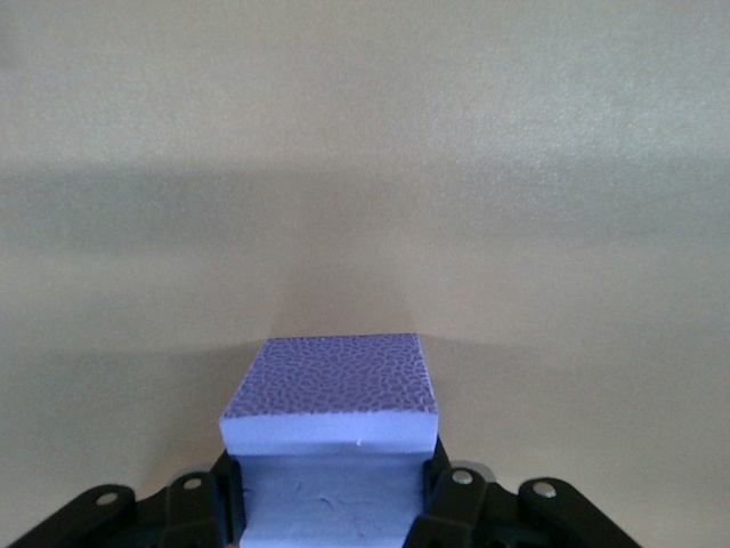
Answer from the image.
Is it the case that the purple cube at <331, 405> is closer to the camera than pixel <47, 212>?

yes

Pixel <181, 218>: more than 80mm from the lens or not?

yes

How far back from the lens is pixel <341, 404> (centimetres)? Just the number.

12.0

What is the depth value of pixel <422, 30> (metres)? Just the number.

0.149

